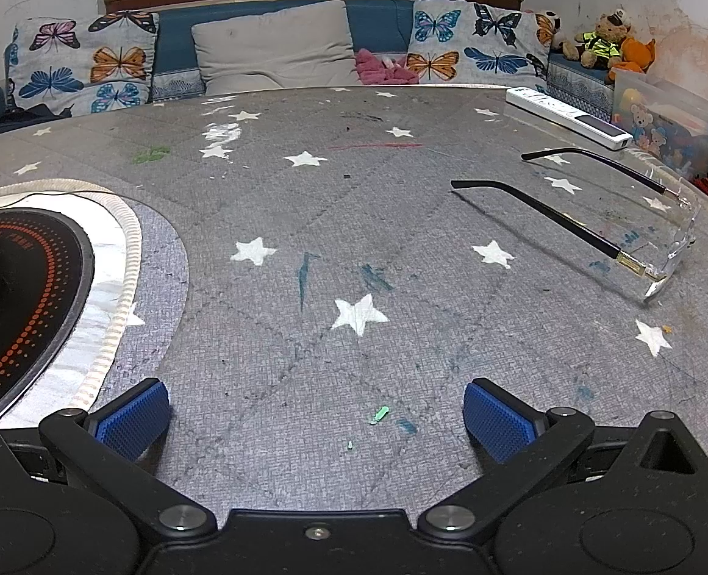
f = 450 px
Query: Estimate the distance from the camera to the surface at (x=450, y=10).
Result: Approx. 1.60 meters.
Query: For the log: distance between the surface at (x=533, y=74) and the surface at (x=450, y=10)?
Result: Approx. 0.43 meters.
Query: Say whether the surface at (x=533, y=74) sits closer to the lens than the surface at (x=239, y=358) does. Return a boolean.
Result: False
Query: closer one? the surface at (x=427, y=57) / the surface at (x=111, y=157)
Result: The surface at (x=111, y=157).
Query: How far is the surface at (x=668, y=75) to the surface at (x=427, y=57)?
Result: Approx. 0.98 meters.
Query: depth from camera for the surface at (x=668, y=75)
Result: Approx. 1.27 meters.
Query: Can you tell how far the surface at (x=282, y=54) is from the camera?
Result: Approx. 1.52 meters.
